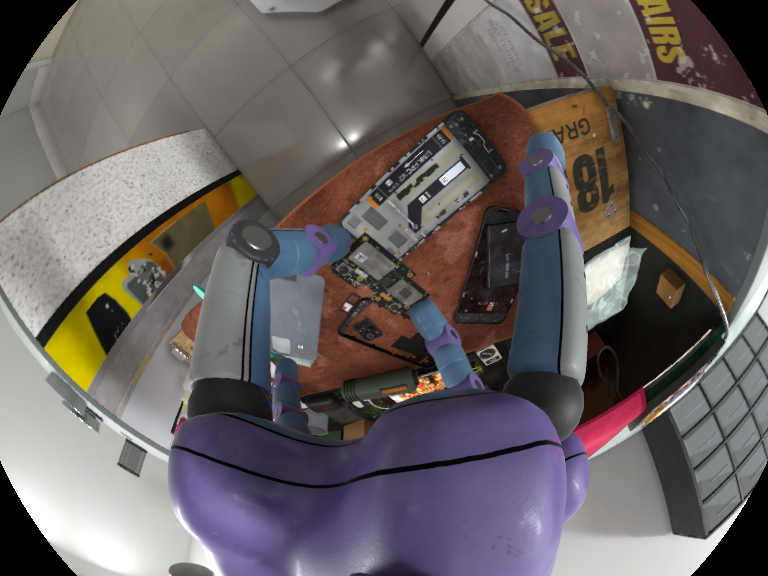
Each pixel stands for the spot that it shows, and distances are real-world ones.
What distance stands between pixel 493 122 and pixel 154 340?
636mm

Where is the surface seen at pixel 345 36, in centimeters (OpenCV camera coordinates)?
(-12.6, -82.5, 53.3)

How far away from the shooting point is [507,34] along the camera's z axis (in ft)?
0.718

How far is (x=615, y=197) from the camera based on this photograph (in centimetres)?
20.6

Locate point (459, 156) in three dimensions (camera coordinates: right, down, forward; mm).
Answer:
(66, -114, 194)

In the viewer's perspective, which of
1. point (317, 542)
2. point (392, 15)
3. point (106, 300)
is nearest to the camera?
point (317, 542)

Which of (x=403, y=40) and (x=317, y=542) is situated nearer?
(x=317, y=542)

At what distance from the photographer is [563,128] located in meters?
0.170

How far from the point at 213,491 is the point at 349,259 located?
14.3 cm

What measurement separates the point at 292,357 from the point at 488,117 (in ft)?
1.301

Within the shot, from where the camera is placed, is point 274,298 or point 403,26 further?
point 403,26

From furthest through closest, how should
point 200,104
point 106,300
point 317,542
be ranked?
point 200,104 → point 106,300 → point 317,542

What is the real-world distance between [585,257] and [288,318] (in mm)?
403

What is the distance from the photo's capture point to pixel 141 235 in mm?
383

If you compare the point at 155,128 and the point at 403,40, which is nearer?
the point at 403,40

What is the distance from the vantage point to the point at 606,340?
15.10 inches

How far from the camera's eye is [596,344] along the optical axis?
0.342 meters

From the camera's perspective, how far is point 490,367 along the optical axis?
0.401 m

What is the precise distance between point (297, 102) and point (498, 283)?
34.02 inches

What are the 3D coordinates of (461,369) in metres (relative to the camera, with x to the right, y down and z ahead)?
(0.051, 0.054, 0.156)

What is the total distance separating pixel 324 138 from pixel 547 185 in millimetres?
883

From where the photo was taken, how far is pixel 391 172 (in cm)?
20.4

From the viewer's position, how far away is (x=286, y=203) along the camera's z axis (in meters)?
0.912
